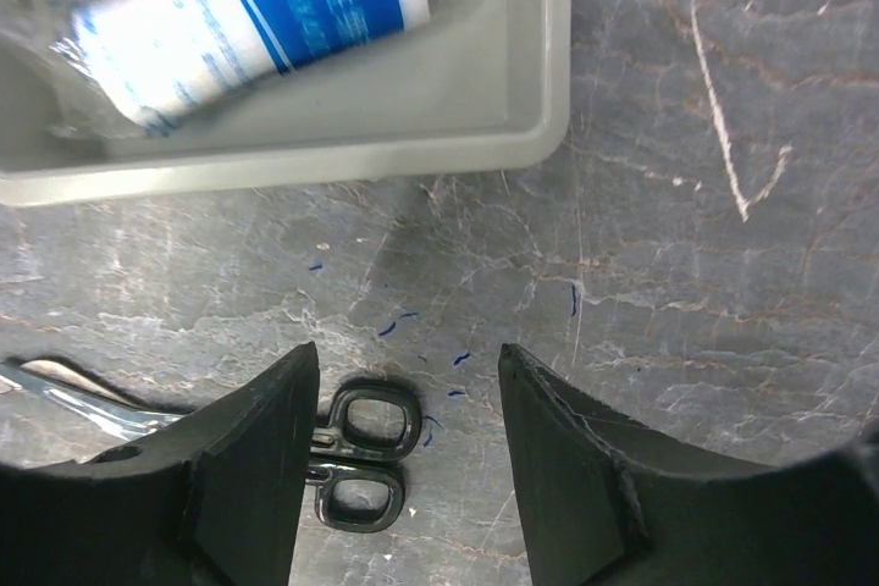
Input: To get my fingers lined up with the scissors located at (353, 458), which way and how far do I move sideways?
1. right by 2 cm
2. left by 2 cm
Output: 2. left by 2 cm
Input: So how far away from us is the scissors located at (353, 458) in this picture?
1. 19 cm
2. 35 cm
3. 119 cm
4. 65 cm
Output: 1. 19 cm
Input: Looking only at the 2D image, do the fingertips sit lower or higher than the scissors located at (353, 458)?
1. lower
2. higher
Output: 2. higher
